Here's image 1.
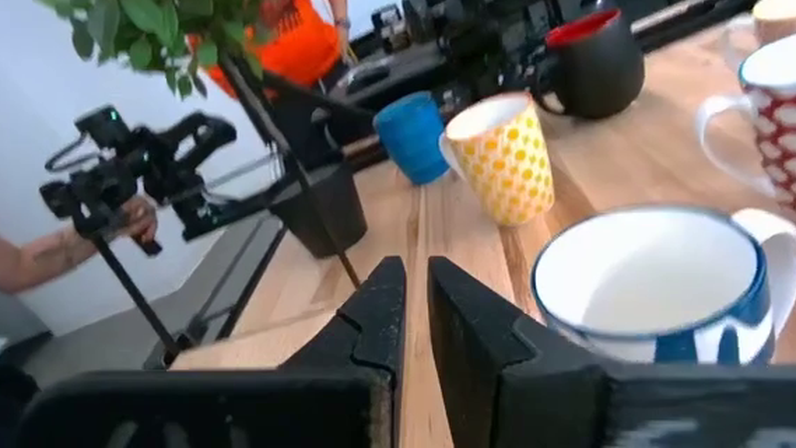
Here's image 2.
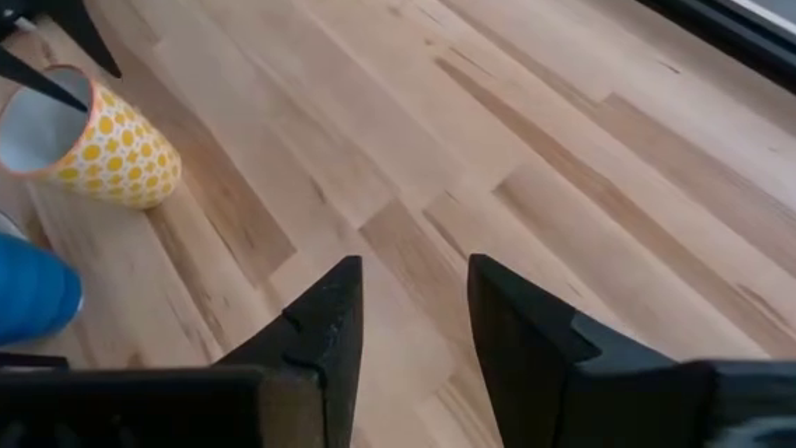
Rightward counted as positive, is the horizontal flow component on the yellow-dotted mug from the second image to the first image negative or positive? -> Positive
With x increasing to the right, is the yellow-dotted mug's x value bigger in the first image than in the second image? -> Yes
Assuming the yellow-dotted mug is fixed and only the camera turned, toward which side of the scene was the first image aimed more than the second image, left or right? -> Left
